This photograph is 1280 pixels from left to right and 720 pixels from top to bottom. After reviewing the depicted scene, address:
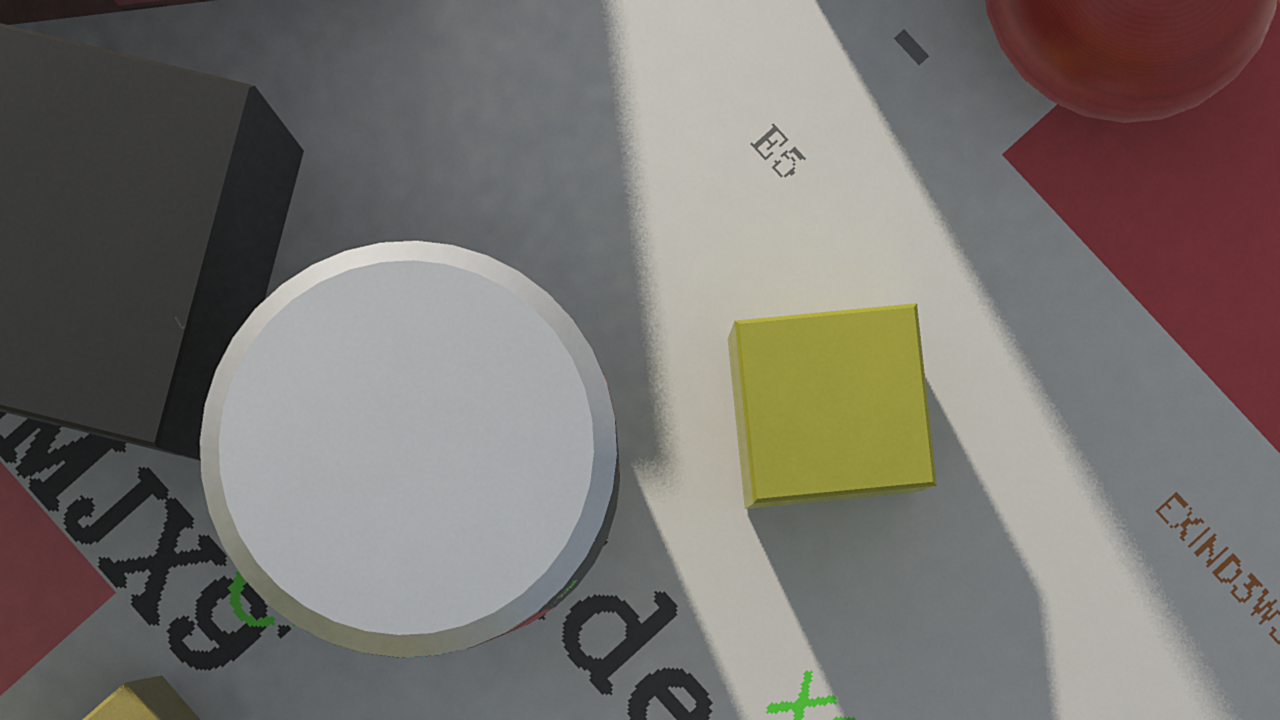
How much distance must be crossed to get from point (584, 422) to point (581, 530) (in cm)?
1.9

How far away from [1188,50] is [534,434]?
0.546 ft

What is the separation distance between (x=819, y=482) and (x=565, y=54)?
11.9 centimetres

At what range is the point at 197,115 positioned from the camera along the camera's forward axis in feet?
1.501

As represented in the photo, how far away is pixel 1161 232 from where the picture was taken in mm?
528

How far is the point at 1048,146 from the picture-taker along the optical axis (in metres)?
0.530

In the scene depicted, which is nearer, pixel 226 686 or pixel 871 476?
pixel 871 476

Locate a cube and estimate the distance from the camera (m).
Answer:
[831,406], 0.486 m

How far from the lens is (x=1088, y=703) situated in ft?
1.699

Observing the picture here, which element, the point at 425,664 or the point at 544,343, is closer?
the point at 544,343

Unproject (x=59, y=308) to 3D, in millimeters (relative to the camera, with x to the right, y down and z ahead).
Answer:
(-112, -10, 454)

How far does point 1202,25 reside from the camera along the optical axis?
0.479m

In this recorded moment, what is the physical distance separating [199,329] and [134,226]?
24mm

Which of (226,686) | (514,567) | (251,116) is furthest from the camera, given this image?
(226,686)

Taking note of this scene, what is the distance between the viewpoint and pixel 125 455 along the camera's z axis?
522mm

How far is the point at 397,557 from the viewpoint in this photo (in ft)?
1.348

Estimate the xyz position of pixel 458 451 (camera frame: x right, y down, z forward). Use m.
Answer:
(-0.032, 0.016, 0.413)

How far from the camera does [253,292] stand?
51.0 centimetres
